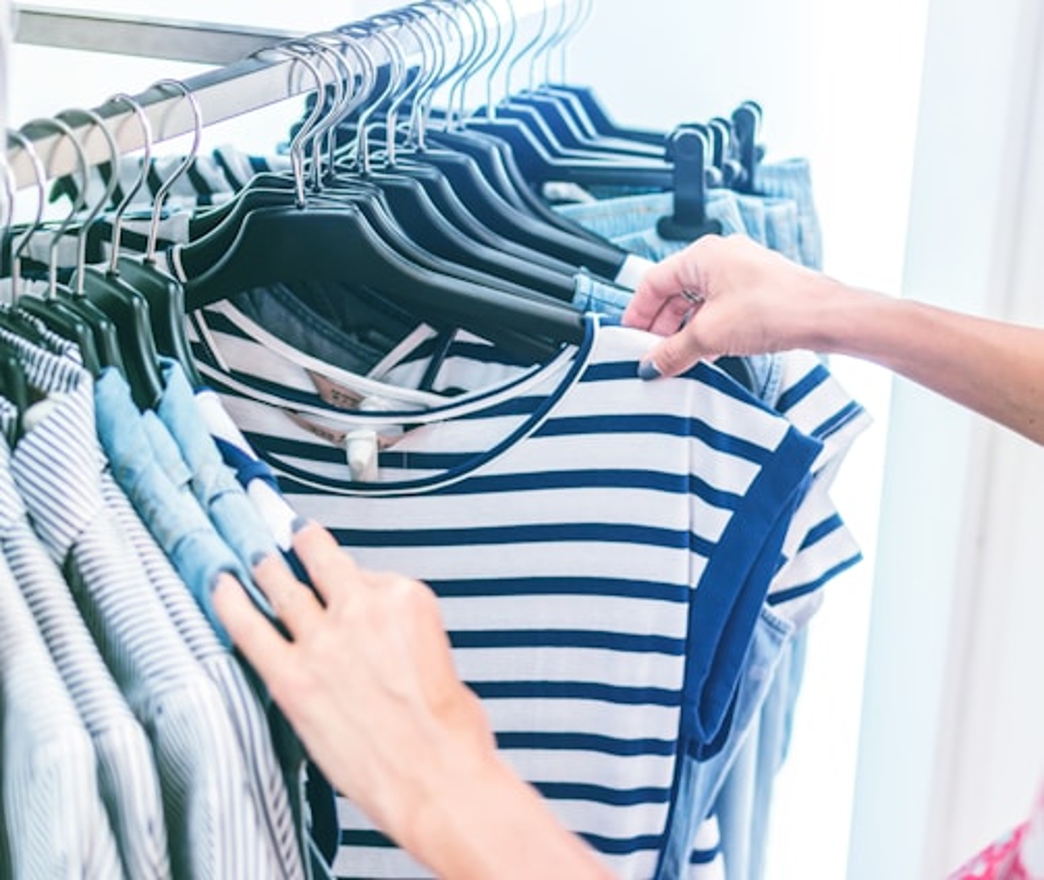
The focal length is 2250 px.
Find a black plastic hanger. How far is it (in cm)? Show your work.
Position in the image: (370, 262)
Edges: (179, 250), (582, 328)
Apparent size = √((582 - 179)² + (328 - 250)²) = 410 px
Actual size ≈ 26.8 cm
Depth = focal length · actual size / apparent size = 2250 · 26.8 / 410 = 147.1 cm
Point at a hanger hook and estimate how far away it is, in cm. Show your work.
Position in the image: (104, 196)
Edges: (79, 295), (100, 117)
Apparent size = √((100 - 79)² + (295 - 117)²) = 179 px
Actual size ≈ 10.6 cm
Depth = focal length · actual size / apparent size = 2250 · 10.6 / 179 = 133.2 cm
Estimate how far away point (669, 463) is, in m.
1.474
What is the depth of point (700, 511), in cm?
148.4
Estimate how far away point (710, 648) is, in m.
1.485
